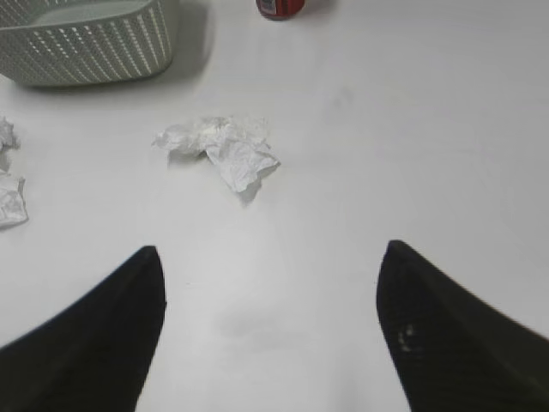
the shorter crumpled white wad at [221, 151] left-right offset from the jaws: left 0.040 meters
forward distance from the jaw tips along the gripper's pointing direction to the shorter crumpled white wad at [221, 151]: 0.255 meters
